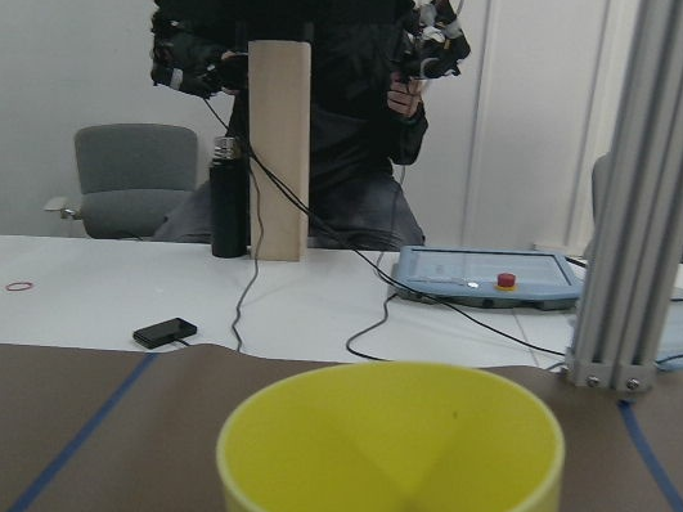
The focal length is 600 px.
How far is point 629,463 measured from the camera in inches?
15.37

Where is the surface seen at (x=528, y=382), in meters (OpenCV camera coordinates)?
(0.153, 0.104, 0.486)

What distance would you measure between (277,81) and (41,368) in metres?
0.575

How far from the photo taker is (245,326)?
735 millimetres

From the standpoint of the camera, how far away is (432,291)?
853 mm

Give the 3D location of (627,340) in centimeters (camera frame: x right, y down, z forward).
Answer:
(23.0, 6.8, 47.6)

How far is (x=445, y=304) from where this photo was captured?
856 millimetres

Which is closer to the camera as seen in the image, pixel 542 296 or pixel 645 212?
pixel 645 212

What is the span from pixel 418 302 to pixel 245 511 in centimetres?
74.7

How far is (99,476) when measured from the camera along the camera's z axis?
37.4 centimetres

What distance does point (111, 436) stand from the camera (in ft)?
1.357

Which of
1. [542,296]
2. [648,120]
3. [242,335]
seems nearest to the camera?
[648,120]

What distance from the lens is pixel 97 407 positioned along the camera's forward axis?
1.470 ft

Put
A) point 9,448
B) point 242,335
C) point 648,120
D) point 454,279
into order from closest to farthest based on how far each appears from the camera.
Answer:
1. point 9,448
2. point 648,120
3. point 242,335
4. point 454,279

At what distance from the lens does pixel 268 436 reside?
6.22 inches

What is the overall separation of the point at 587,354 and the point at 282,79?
633 mm

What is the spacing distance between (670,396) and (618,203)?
0.535ft

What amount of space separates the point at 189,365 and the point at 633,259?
37.3cm

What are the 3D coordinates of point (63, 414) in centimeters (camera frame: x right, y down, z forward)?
(-20.4, 11.7, 43.7)

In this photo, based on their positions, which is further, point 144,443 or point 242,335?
point 242,335

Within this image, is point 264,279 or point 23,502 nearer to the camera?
point 23,502

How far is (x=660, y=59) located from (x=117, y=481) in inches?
18.19

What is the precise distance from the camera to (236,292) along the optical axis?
0.866 metres
